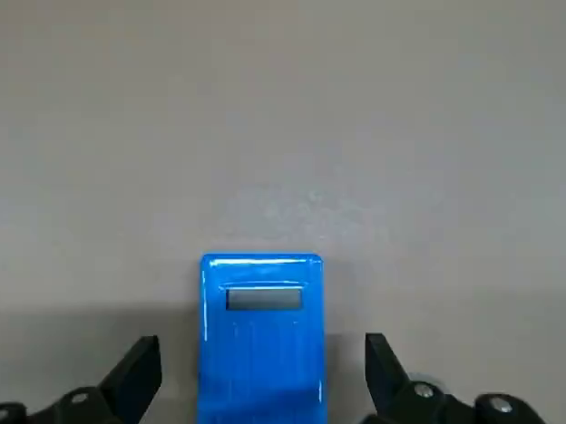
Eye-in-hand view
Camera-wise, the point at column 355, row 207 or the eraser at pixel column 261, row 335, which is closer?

The eraser at pixel column 261, row 335

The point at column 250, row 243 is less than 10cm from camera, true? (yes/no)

No

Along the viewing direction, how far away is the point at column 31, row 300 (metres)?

0.162m

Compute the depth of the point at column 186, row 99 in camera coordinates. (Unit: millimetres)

186mm

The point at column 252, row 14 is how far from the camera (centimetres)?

19.8cm

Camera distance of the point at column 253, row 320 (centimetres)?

14.4cm

